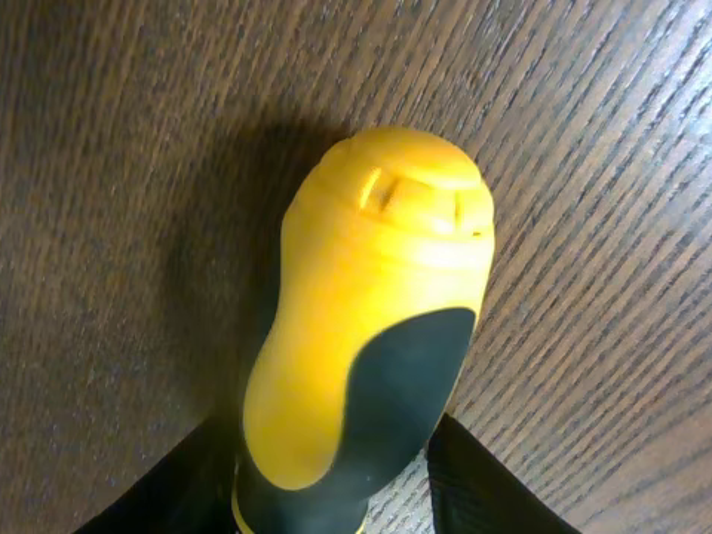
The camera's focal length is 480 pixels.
the surface at x=229, y=401 observed depth - 9.5 cm
the surface at x=413, y=319 depth estimate - 6.3 cm
camera-to-surface at x=186, y=453 distance - 7.4 cm
viewer distance to the surface at x=384, y=463 - 7.4 cm
